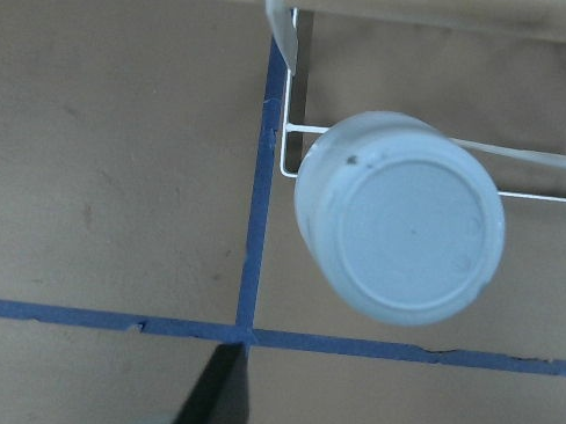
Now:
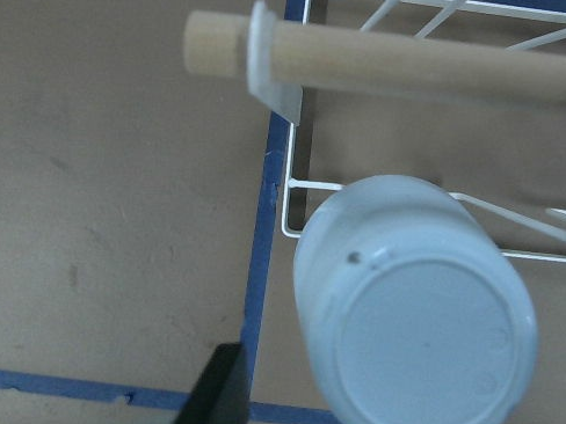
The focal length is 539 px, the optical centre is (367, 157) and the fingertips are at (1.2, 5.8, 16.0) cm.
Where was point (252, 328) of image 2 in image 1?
[253, 262]
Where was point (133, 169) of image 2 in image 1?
[141, 116]
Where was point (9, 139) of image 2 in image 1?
[23, 87]
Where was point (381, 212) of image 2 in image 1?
[373, 130]
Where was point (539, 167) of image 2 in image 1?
[516, 112]
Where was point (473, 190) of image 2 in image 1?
[455, 133]
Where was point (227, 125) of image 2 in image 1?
[228, 74]
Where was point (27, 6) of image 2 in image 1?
out of view
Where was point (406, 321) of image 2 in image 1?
[396, 211]
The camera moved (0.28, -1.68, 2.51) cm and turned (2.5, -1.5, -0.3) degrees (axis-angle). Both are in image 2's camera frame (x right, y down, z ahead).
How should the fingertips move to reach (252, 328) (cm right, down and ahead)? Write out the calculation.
Same point in image 1: (253, 262)
Lens distortion: small
Corrected for the turn = (253, 262) rotated by (-2.5, 1.5, 0.3) degrees = (266, 285)
Shift in y = 285 − 328 = -43 px
Pixels from centre = 285 − 157 = 128 px
Depth = (focal length × move down − pixels from centre × move ahead) ÷ shift = (539 × (-1.68) − 128 × 2.51) ÷ (-43) = (-905.52 − 321.28) ÷ (-43) = -1226.8 ÷ (-43) = 28.5 cm
Right of the camera = (x − centre x) × depth ÷ focal length = (252 − 367) × 28.5 ÷ 539 = -6.1 cm
Down from the camera = (y − centre y) × depth ÷ focal length = (328 − 157) × 28.5 ÷ 539 = 9.0 cm
Offset = (right, down, depth) − fingertips = (-6.1, 9.0, 28.5) − (1.2, 5.8, 16.0) = (-7.3, 3.2, 12.5) cm
Between the fingers? no
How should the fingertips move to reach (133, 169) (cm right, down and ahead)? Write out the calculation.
Same point in image 1: (141, 116)
Lens distortion: small
Corrected for the turn = (141, 116) rotated by (-2.5, 1.5, 0.3) degrees = (158, 139)
Shift in y = 139 − 169 = -30 px
Pixels from centre = 139 − 157 = -18 px
Depth = (focal length × move down − pixels from centre × move ahead) ÷ shift = (539 × (-1.68) − (-18) × 2.51) ÷ (-30) = (-905.52 − (-45.18)) ÷ (-30) = -860.34 ÷ (-30) = 28.7 cm
Right of the camera = (x − centre x) × depth ÷ focal length = (133 − 367) × 28.7 ÷ 539 = -12.5 cm
Down from the camera = (y − centre y) × depth ÷ focal length = (169 − 157) × 28.7 ÷ 539 = 0.6 cm
Offset = (right, down, depth) − fingertips = (-12.5, 0.6, 28.7) − (1.2, 5.8, 16.0) = (-13.7, -5.2, 12.7) cm
Between the fingers? no
